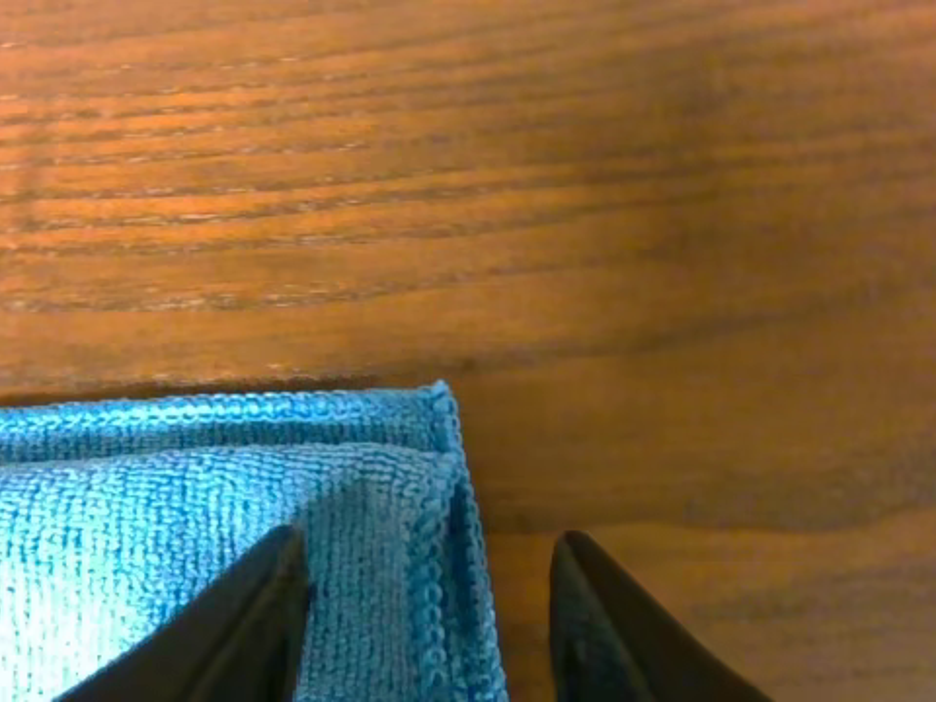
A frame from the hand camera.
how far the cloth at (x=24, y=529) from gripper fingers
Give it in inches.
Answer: 2.5
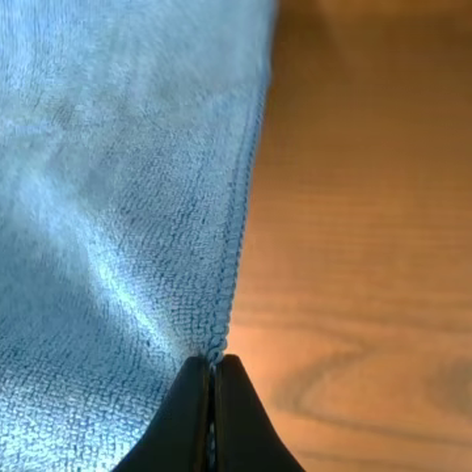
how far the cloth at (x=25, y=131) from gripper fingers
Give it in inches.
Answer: 7.7
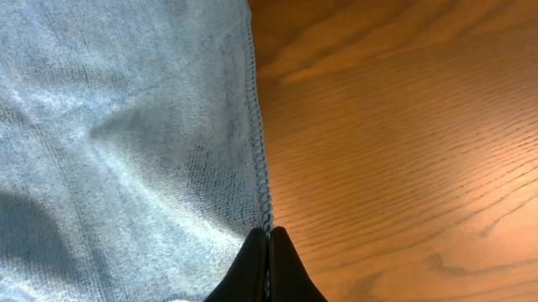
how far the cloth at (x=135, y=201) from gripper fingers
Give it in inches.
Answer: 5.5
